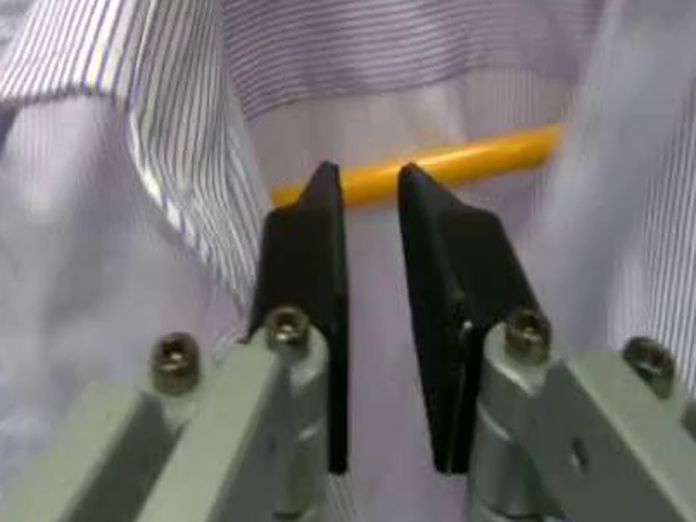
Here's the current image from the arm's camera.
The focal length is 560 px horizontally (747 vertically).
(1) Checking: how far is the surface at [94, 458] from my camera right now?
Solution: 7.3 centimeters
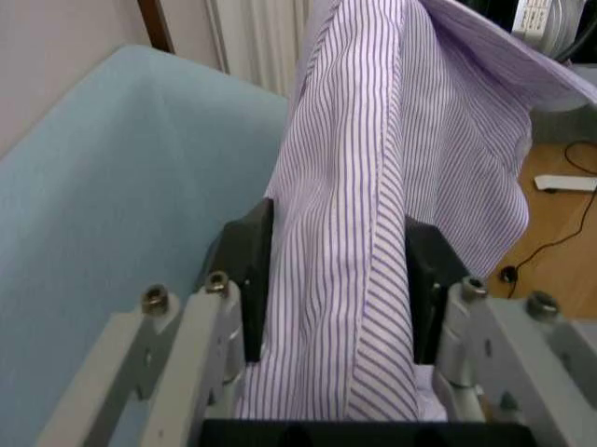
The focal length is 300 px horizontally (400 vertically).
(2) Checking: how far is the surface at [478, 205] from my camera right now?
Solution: 19.2 centimeters
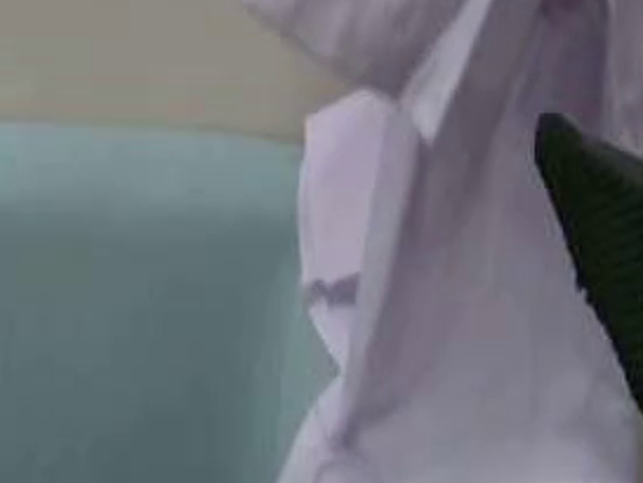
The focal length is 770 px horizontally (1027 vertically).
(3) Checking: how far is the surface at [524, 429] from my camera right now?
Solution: 56.1 centimeters
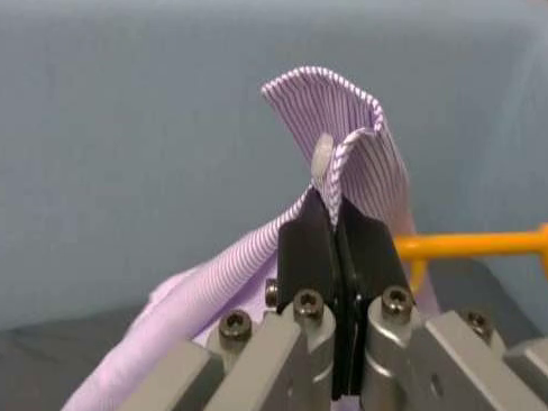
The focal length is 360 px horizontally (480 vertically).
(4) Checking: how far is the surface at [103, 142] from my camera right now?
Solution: 50.0 centimeters
